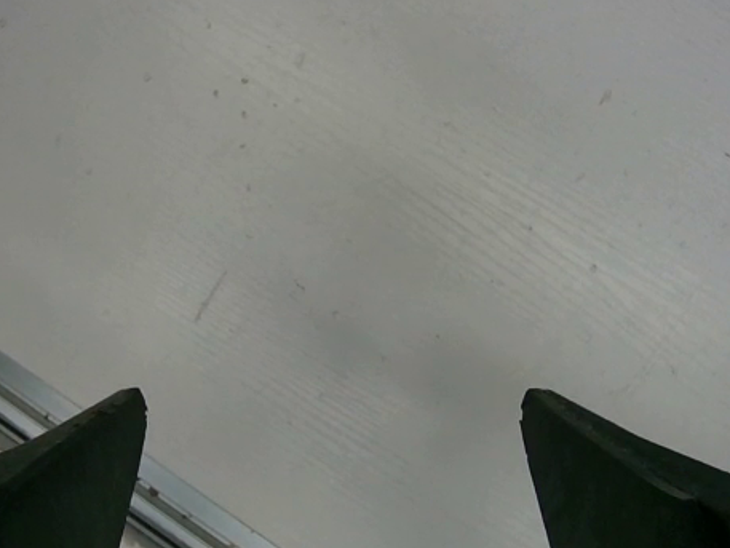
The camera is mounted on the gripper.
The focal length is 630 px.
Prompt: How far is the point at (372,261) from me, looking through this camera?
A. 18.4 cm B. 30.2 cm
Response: B.

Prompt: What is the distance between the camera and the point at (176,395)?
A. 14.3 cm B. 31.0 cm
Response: B.

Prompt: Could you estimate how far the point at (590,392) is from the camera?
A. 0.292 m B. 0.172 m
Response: A.

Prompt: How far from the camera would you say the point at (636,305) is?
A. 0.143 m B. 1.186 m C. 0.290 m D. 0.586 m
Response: C.

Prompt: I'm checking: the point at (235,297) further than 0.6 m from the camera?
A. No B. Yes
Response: A.

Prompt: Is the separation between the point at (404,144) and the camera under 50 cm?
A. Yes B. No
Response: A.

